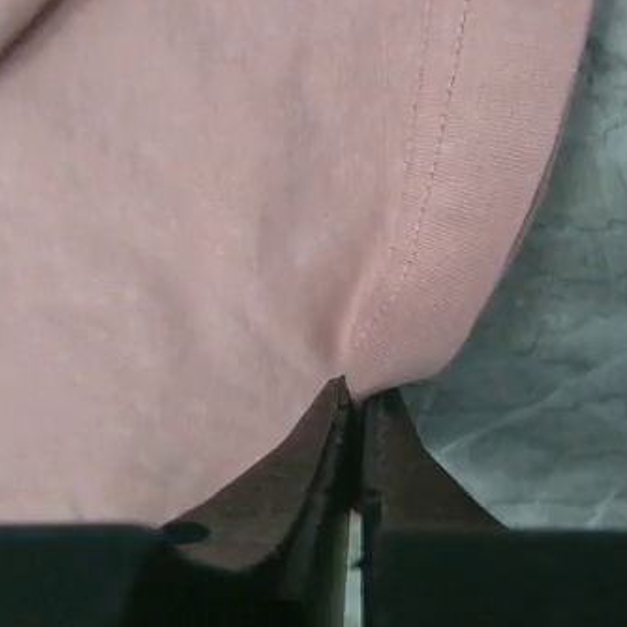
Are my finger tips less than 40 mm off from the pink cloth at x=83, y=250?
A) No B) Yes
A
